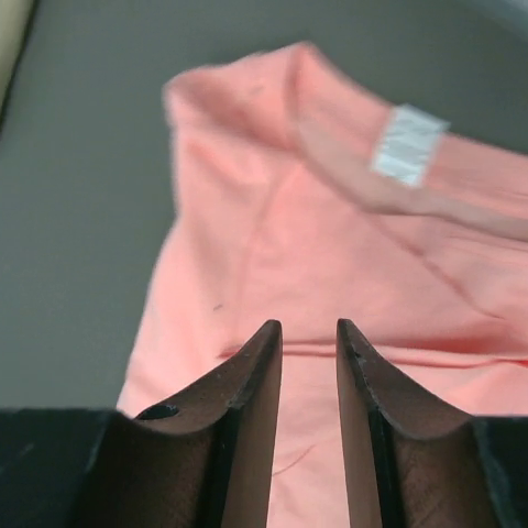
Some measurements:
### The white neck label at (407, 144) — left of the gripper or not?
No.

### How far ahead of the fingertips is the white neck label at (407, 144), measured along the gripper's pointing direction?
~9.6 centimetres.

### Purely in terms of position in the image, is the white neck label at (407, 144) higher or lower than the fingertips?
Higher.

